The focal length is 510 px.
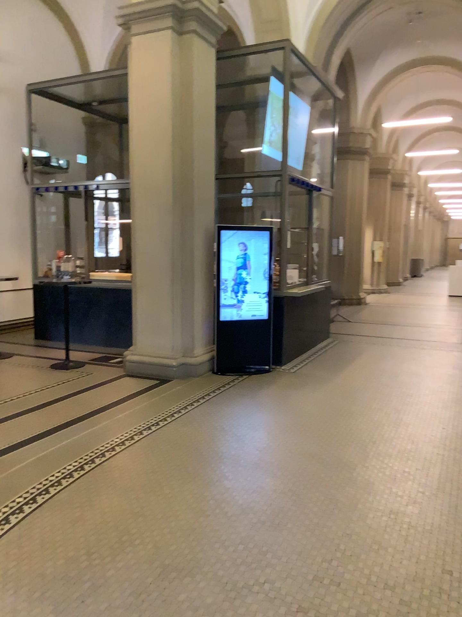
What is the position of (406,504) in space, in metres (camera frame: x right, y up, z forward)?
(1.07, -1.22, 3.11)

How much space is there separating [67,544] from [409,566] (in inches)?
67.5

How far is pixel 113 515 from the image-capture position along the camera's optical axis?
2.92 m

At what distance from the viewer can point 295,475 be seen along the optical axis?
3.48m

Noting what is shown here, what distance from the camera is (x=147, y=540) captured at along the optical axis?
2689 mm

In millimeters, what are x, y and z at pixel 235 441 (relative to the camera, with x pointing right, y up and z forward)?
(46, -1105, 4070)

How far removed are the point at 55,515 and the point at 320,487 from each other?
63.9 inches

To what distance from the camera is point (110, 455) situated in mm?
3744

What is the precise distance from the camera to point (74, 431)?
4.22 m

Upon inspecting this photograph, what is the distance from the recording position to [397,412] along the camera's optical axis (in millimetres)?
4656

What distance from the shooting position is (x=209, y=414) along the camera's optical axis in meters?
4.72

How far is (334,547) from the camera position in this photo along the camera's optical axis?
2.64 metres

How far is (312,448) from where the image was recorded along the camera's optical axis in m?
3.93

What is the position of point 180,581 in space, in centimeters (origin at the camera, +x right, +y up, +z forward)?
(-23, -128, 236)

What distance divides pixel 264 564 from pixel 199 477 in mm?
1001
